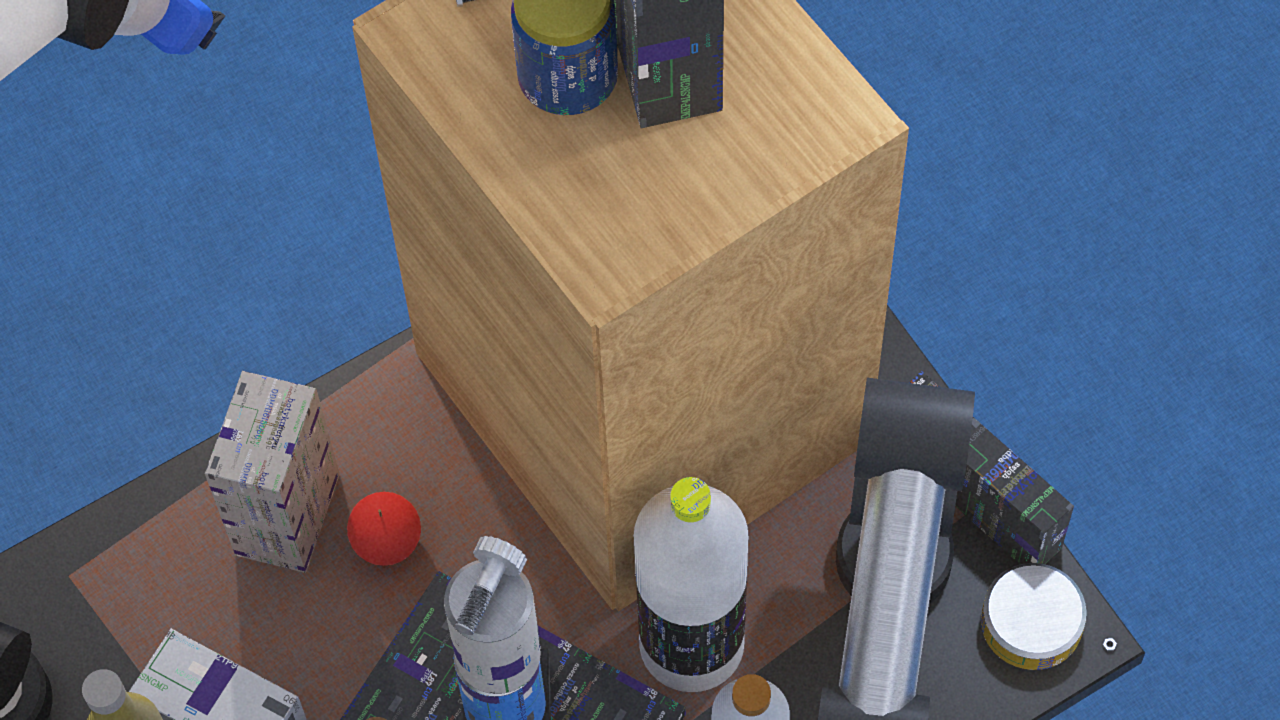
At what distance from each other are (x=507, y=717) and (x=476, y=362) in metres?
0.290

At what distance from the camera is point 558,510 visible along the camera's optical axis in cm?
245.9

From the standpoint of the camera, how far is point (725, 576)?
7.411 ft

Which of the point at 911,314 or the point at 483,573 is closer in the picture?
the point at 483,573

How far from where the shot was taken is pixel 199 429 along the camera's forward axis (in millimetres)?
3385

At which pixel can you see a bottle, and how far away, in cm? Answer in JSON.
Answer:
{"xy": [691, 585], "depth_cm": 225.4}

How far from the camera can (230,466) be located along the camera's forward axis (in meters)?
2.372

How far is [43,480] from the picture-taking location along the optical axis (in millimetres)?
3361

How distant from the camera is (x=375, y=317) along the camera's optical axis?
11.297ft

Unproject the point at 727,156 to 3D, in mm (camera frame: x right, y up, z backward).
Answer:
(61, 142, -2074)

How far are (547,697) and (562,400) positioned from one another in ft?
1.026

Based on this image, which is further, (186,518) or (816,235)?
(186,518)

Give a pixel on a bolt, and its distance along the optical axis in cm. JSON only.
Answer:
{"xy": [488, 578], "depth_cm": 216.8}

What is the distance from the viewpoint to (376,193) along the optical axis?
3515 millimetres

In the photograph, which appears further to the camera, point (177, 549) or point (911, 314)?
point (911, 314)

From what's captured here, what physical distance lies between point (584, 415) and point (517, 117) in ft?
0.773

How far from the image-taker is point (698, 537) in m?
2.227

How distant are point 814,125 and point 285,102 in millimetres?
1593

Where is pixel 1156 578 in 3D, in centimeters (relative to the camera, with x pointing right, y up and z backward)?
(57.2, -24.2, -328.4)
